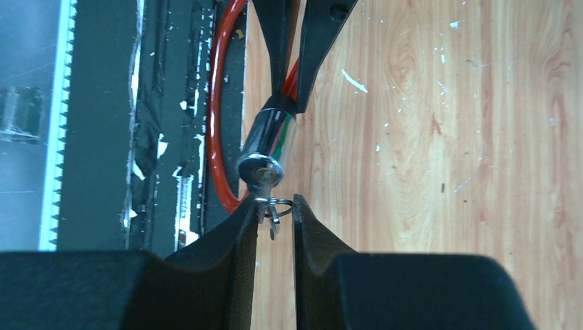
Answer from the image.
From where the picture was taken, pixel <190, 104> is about 0.27 m away.
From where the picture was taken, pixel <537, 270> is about 0.32 m away.
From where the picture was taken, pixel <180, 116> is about 0.27 m away.
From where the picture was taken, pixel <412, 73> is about 0.31 m away.
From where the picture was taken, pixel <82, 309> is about 0.03 m away.
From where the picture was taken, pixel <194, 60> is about 0.27 m away.
